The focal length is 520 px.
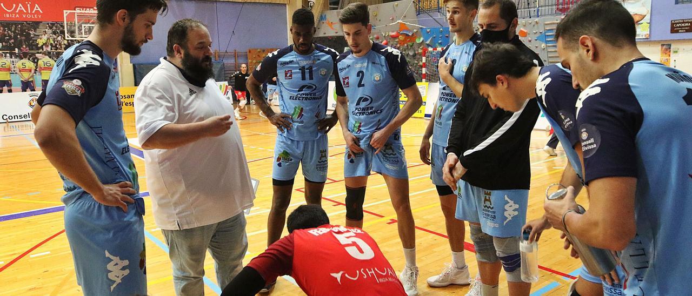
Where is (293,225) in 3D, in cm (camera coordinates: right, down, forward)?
(-25, 37, 249)

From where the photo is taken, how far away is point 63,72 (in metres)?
2.28

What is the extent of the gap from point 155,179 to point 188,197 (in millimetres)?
228

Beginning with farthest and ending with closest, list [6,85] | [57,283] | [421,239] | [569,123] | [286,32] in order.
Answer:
1. [286,32]
2. [6,85]
3. [421,239]
4. [57,283]
5. [569,123]

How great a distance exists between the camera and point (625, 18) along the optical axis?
1651 millimetres

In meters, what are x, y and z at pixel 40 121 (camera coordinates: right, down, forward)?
(-1.25, -0.11, 2.13)

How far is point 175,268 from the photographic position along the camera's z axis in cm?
320

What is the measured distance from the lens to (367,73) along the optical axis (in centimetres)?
449

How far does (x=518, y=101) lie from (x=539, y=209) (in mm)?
4428

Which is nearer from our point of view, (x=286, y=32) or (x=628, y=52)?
(x=628, y=52)

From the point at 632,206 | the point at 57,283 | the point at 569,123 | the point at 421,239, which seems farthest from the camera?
the point at 421,239

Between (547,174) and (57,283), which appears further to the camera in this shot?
(547,174)

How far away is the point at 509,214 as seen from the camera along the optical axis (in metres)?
3.20

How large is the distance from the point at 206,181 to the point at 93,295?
88cm

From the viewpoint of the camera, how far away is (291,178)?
15.6ft

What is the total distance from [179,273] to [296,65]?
229 cm

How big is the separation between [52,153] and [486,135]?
2309 millimetres

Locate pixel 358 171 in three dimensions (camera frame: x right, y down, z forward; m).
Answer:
(0.11, 0.21, 4.55)

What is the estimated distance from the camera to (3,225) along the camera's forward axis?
6.22 metres

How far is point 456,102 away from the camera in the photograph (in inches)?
164

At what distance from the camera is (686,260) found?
1582 millimetres

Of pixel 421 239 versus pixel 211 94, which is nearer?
pixel 211 94

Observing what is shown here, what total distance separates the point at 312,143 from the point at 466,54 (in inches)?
63.5
